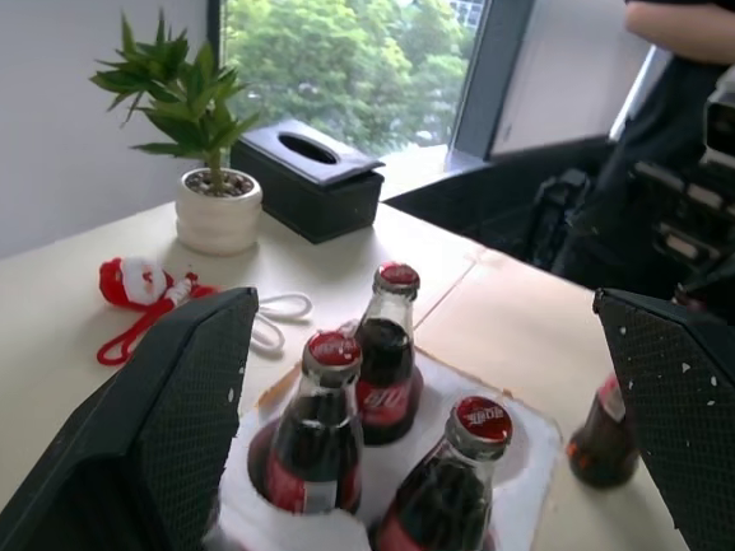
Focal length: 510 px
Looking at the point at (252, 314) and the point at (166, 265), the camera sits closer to the point at (252, 314).
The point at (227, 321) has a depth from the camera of 9 cm.
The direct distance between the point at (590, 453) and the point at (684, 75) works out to 71 cm.
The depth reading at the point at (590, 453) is 40 cm.
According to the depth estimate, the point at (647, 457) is 8 cm from the camera.
